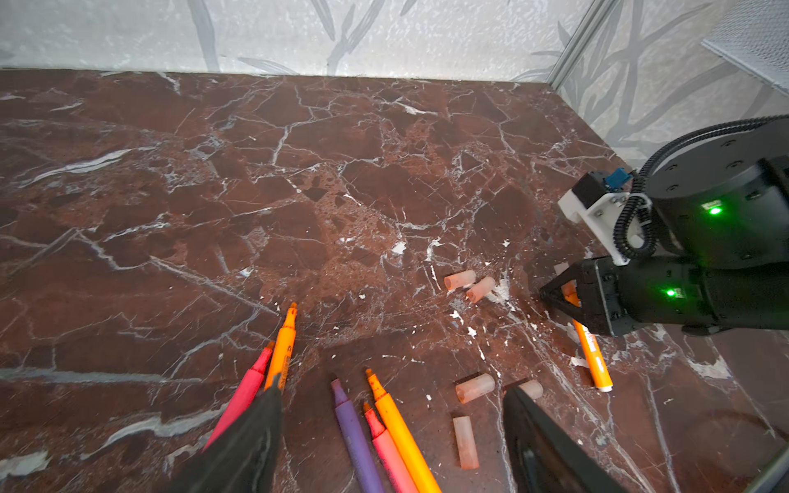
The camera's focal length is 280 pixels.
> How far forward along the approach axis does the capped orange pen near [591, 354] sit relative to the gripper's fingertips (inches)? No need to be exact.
That'd be 6 inches.
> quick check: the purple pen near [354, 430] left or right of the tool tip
Left, I think.
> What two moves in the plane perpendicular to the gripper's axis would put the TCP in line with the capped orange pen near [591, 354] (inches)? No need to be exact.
The alignment correction needed for the capped orange pen near [591, 354] in the tool frame is 9 inches to the right and 6 inches down.
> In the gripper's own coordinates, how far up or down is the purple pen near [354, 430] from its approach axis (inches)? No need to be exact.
In the end effector's frame, the vertical correction needed to align with the purple pen near [354, 430] is 6 inches down.
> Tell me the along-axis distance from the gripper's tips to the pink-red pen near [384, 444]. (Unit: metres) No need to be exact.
About 0.07 metres along the axis.
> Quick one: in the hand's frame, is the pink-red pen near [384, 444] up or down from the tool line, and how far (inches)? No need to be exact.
In the end effector's frame, the vertical correction needed to align with the pink-red pen near [384, 444] is 6 inches down.
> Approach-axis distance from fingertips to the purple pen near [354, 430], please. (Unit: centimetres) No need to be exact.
The purple pen near [354, 430] is 8 centimetres ahead.
